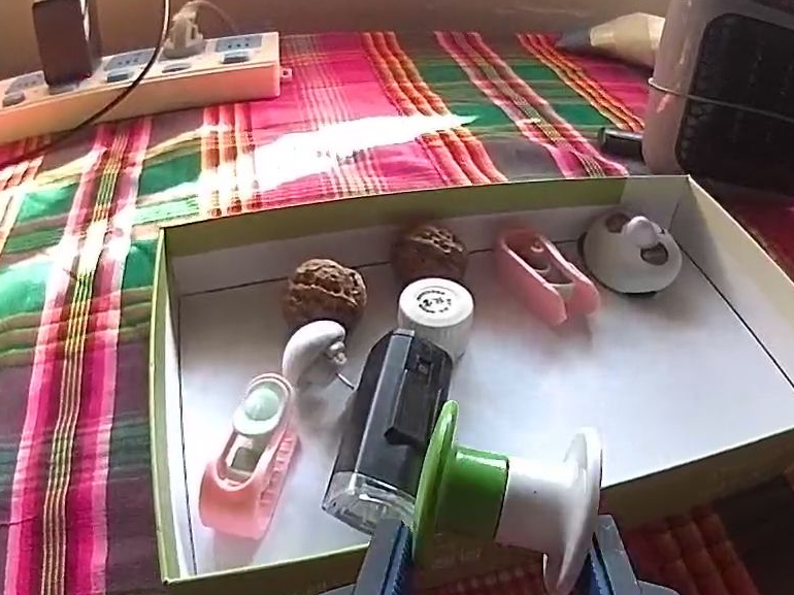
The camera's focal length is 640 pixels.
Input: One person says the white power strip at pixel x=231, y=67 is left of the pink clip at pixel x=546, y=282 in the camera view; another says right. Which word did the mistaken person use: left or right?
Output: right
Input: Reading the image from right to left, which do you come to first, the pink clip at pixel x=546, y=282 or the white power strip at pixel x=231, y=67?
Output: the pink clip
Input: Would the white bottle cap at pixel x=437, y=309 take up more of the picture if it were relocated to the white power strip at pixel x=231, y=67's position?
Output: no
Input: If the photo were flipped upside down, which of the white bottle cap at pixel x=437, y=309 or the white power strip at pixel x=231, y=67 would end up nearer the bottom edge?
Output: the white power strip
